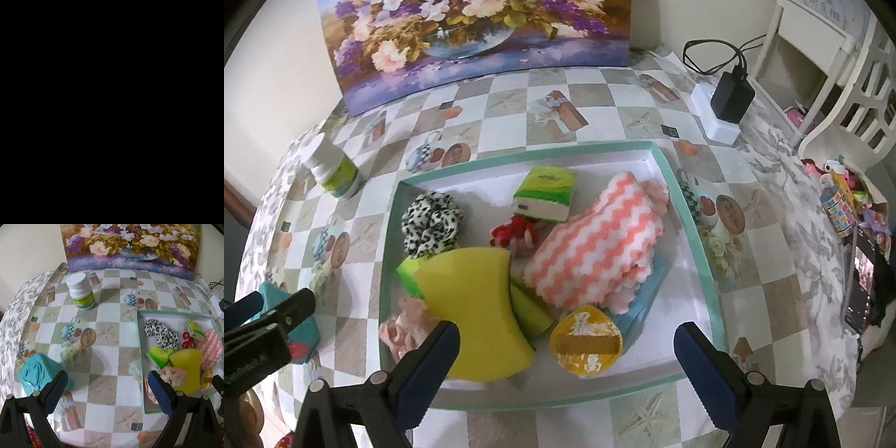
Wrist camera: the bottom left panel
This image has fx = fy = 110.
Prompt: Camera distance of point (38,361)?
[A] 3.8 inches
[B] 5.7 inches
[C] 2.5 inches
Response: [B] 5.7 inches

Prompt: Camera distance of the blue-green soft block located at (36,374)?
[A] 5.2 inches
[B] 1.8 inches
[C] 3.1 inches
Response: [A] 5.2 inches

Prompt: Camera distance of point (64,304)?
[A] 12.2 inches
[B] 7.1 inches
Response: [A] 12.2 inches

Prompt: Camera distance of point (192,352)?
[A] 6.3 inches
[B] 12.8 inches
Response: [A] 6.3 inches

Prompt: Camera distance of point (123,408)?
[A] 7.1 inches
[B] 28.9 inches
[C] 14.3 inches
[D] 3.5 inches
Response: [A] 7.1 inches

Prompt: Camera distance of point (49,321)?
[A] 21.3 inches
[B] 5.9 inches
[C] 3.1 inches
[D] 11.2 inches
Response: [D] 11.2 inches

